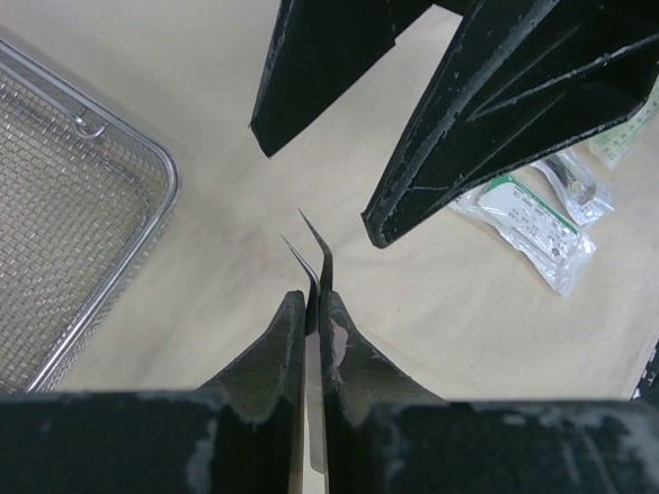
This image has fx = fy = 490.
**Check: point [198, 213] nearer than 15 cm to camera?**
No.

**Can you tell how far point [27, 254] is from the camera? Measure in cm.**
~30.9 cm.

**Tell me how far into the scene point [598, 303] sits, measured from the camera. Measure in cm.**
~37.6 cm.

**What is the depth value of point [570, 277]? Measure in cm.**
~37.4 cm.

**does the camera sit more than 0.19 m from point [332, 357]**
No.

